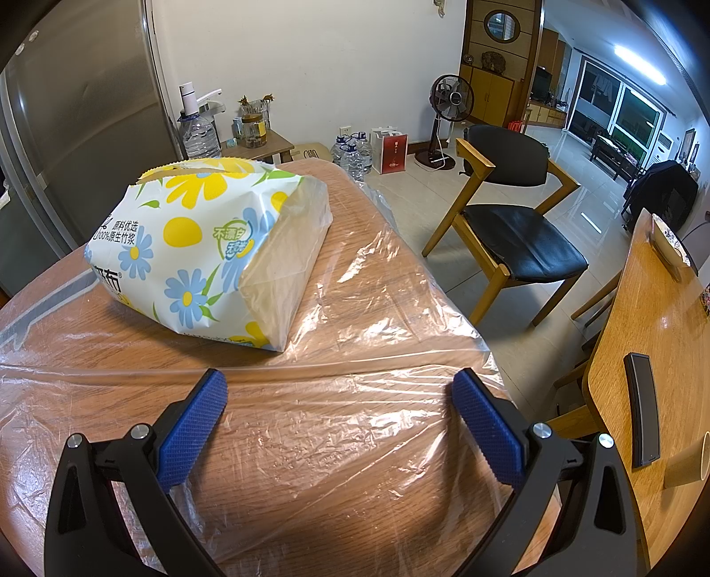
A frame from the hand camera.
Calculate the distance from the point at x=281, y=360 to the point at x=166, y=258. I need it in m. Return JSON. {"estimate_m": 0.069}
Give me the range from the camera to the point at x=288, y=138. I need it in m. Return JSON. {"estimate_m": 1.340}
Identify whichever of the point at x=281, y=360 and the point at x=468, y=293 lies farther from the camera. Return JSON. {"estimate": "point at x=468, y=293"}
